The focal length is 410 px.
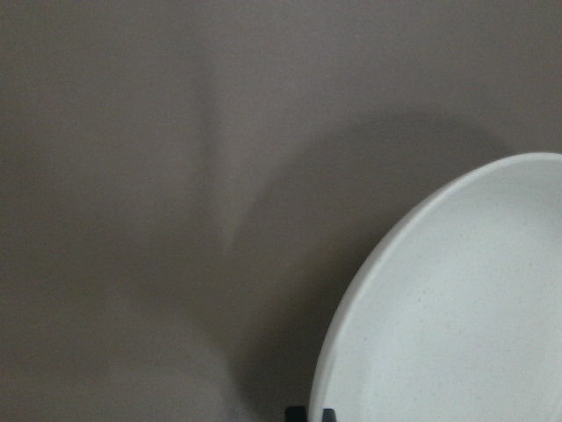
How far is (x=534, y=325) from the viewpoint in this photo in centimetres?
20.4

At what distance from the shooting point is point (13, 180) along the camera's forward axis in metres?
0.145

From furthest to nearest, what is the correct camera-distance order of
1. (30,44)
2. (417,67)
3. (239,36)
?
(417,67) > (239,36) > (30,44)

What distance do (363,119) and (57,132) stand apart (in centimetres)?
12.5

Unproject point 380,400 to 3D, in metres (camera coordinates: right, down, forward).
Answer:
(0.042, 0.080, 0.174)

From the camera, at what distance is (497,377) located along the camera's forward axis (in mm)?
199

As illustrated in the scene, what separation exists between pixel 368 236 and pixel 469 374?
3.18 inches

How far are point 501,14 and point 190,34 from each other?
0.156m

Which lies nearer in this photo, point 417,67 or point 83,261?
point 83,261

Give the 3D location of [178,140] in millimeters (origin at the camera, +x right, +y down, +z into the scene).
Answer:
(-40, -29, 161)

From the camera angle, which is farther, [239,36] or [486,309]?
[486,309]

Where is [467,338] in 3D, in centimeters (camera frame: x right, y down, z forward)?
(8.6, 5.8, 18.9)

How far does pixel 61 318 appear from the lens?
0.505 ft

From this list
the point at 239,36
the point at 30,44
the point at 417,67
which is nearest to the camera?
the point at 30,44

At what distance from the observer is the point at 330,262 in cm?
18.5

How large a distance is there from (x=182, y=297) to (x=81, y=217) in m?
0.050

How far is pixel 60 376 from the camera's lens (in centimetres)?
15.6

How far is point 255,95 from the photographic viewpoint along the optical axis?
0.552ft

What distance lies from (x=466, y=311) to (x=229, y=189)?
0.121 meters

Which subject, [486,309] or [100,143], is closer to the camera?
[100,143]

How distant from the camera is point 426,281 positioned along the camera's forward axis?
17.7 cm

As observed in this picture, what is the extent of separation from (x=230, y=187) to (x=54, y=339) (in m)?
0.088

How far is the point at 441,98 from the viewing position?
0.646 feet
